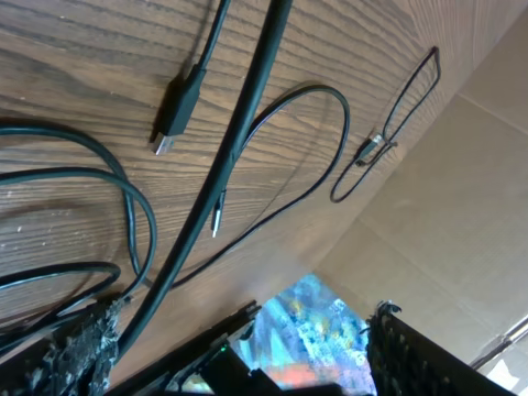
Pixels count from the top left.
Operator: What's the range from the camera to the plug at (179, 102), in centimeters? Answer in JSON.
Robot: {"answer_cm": 17.2}
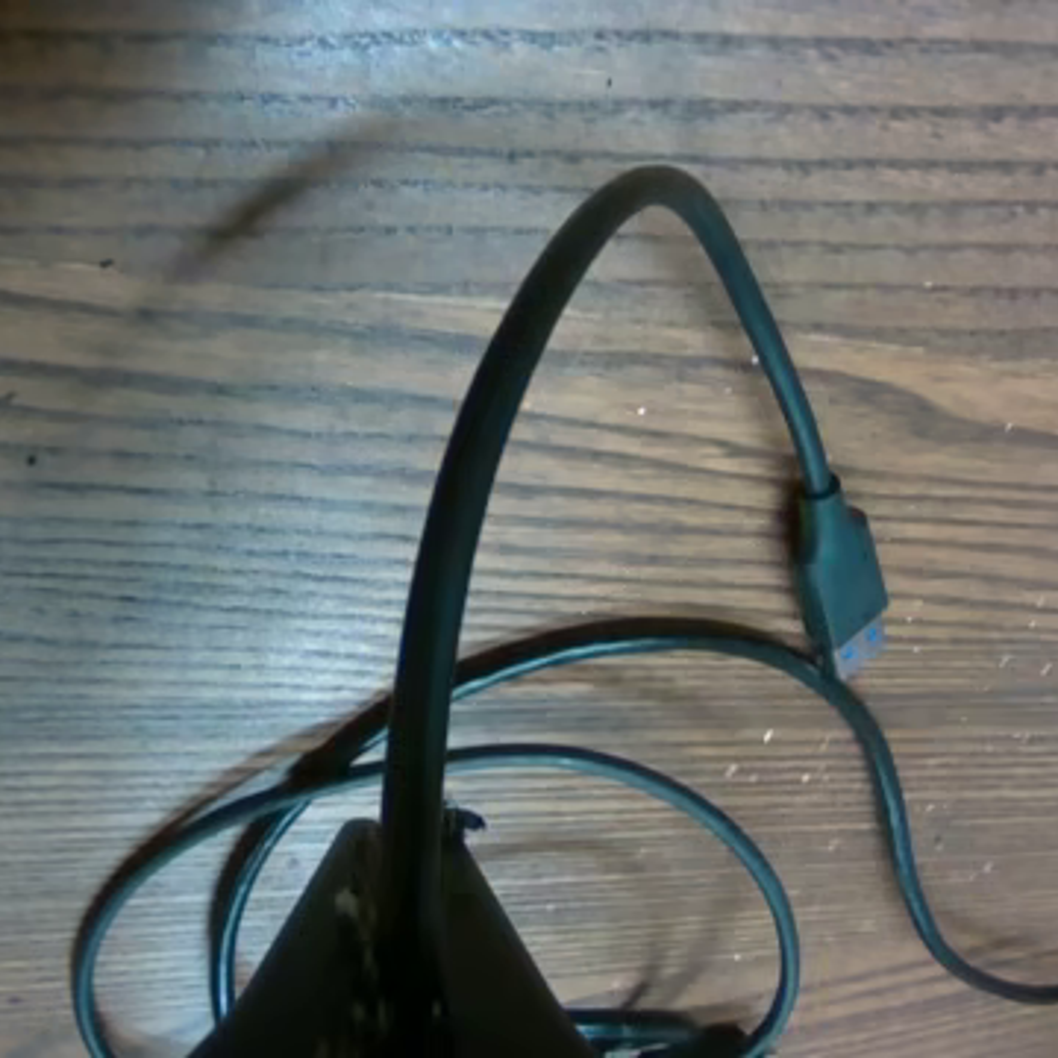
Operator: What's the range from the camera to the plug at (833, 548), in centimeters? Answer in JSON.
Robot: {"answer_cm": 16.5}
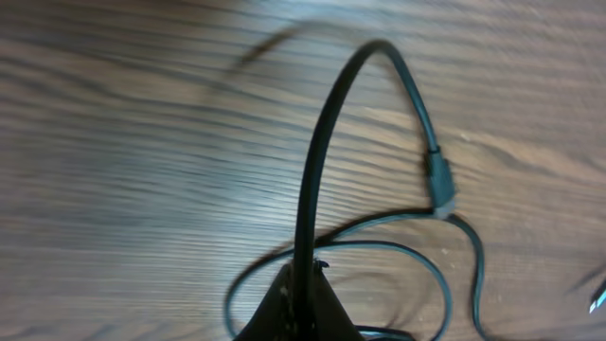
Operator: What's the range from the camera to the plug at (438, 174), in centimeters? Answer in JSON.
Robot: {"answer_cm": 16.2}
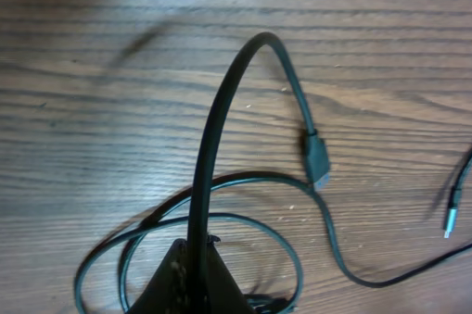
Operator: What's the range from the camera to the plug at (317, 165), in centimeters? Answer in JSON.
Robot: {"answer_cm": 17.8}
